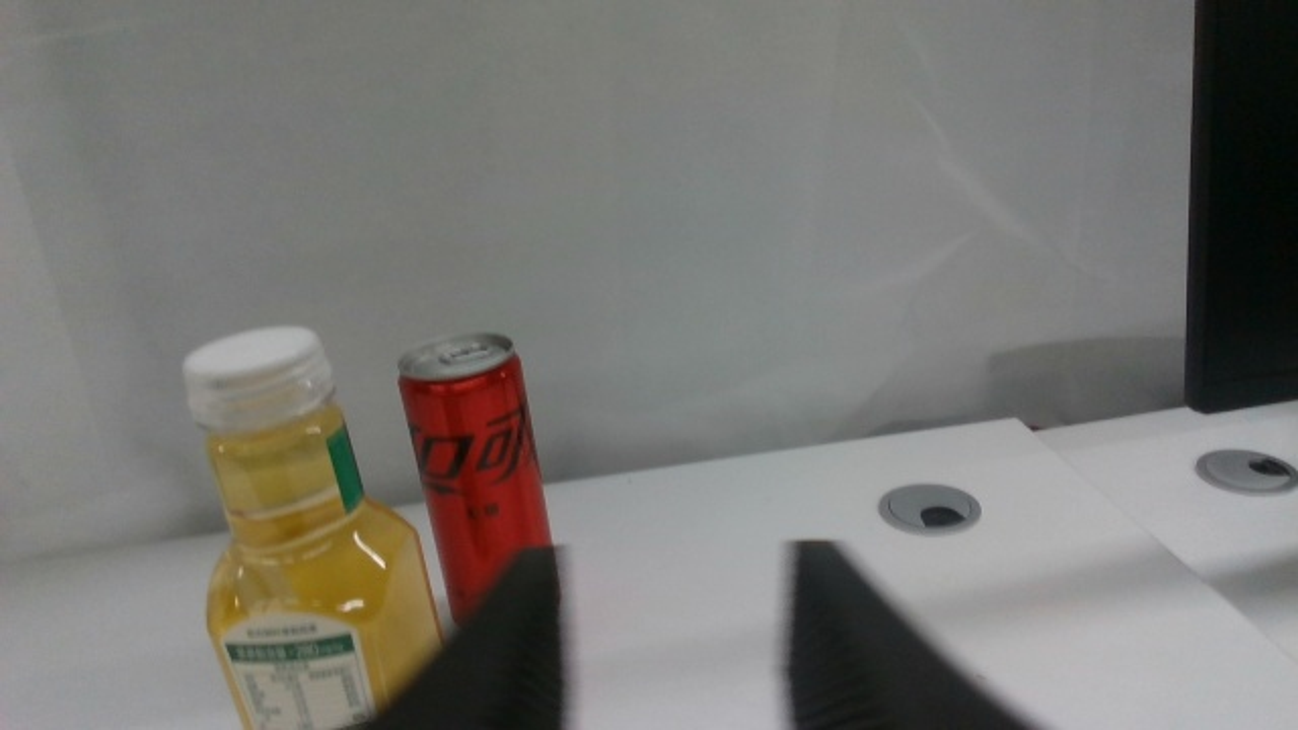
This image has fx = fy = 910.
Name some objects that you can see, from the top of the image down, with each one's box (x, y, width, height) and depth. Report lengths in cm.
1. black monitor: [1186, 0, 112, 412], 42.3 cm
2. yellow juice bottle: [185, 326, 255, 404], 27.9 cm
3. red soda can: [400, 333, 152, 292], 40.9 cm

